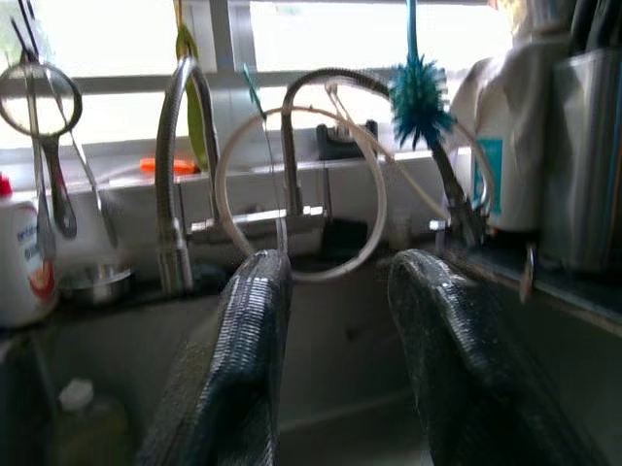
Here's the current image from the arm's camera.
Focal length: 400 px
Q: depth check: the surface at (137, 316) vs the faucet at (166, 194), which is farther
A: The surface at (137, 316), it's more distant.
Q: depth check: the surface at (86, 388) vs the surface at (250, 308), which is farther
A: The surface at (86, 388), it's more distant.
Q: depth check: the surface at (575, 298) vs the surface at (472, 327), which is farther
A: The surface at (575, 298), it's more distant.
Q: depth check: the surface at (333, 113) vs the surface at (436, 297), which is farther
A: The surface at (333, 113), it's more distant.
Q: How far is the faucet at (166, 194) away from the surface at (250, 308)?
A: About 25.7 cm, straight-line.
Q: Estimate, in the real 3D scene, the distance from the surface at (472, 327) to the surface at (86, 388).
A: Somewhere around 46.1 cm.
